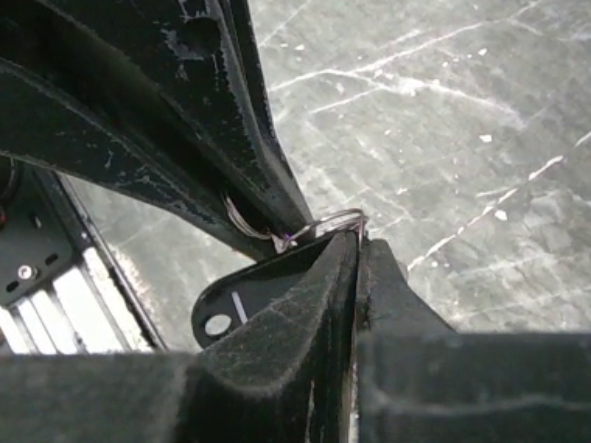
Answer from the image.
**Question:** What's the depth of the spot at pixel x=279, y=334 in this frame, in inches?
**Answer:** 3.5 in

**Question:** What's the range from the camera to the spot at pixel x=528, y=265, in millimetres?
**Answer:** 422 mm

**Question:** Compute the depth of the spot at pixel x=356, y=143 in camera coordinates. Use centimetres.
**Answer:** 46.3 cm

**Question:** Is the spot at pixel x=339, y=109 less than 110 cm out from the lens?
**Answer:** Yes

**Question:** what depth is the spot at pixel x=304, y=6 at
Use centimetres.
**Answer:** 49.0 cm

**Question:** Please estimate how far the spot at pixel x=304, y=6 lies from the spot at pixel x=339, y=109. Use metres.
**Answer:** 0.094 m

